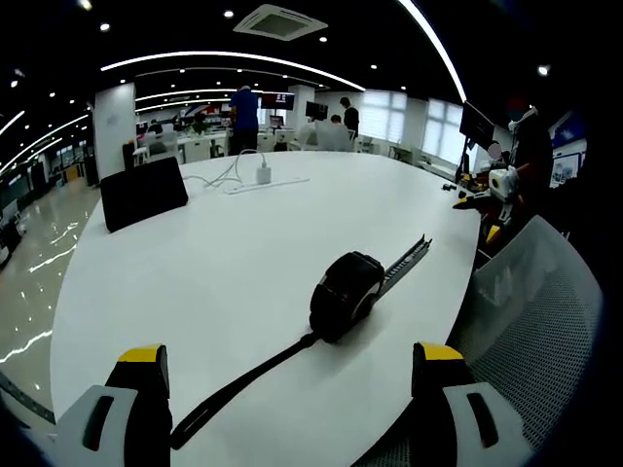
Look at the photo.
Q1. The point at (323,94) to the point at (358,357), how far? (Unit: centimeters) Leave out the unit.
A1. 779.5

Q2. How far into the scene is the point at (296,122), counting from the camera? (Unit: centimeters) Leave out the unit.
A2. 563.4

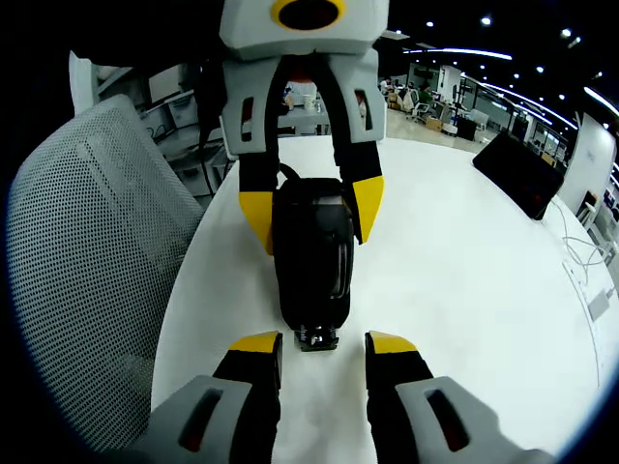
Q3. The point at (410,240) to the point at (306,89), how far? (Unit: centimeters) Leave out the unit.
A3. 108.7

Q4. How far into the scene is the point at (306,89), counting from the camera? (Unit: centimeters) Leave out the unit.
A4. 90.7

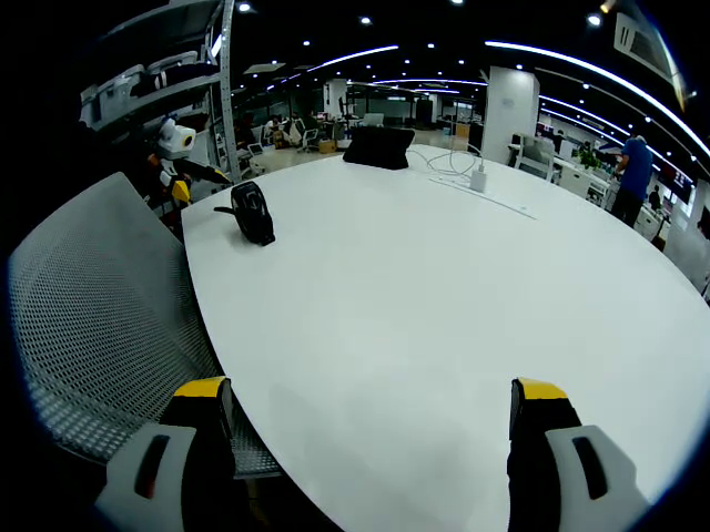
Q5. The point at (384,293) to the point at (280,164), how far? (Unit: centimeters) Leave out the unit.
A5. 430.0

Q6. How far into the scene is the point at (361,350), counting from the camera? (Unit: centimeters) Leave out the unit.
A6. 19.8

